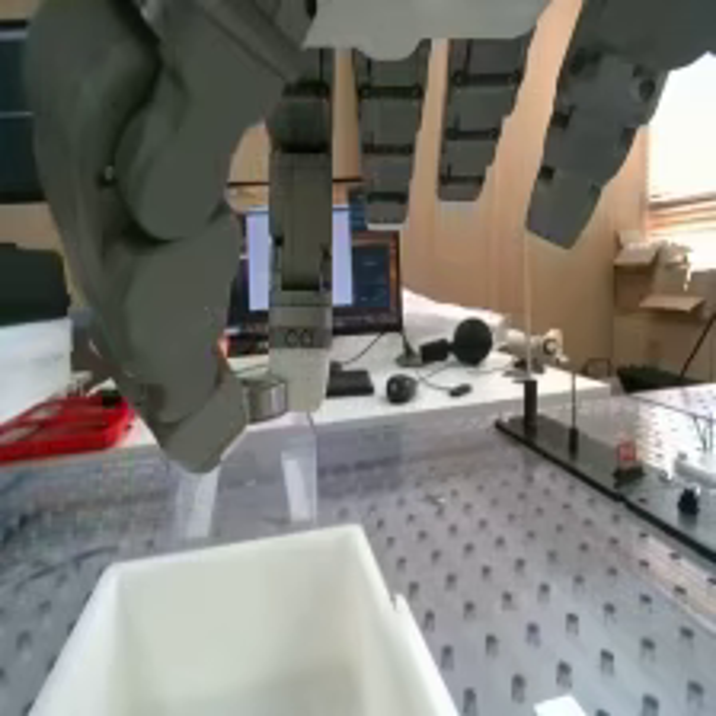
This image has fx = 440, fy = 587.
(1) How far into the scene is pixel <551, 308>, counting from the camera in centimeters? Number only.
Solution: 318
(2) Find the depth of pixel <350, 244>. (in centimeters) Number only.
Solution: 118
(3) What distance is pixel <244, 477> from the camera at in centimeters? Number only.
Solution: 35
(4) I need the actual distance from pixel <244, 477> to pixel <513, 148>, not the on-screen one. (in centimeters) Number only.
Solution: 306
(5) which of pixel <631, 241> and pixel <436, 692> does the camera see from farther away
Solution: pixel <631, 241>
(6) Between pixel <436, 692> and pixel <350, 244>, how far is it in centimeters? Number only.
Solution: 109
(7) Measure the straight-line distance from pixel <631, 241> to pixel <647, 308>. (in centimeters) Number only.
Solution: 50
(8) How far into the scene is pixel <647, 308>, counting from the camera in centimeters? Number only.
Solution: 301
